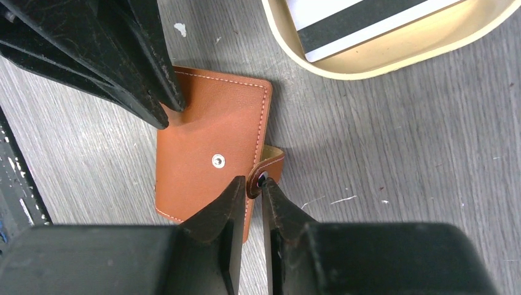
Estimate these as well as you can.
Is the tan-brown leather card holder located at (212, 150) more than 0.5 inches from where the gripper's forward line would pass? Return a boolean.
Answer: true
To put the tan-brown leather card holder located at (212, 150) where the oval tan tray located at (447, 27) is, should it go right or left in the photo?
Answer: right
With respect to the picture, does the tan-brown leather card holder located at (212, 150) head down or up to reach the oval tan tray located at (447, 27)?
Answer: up
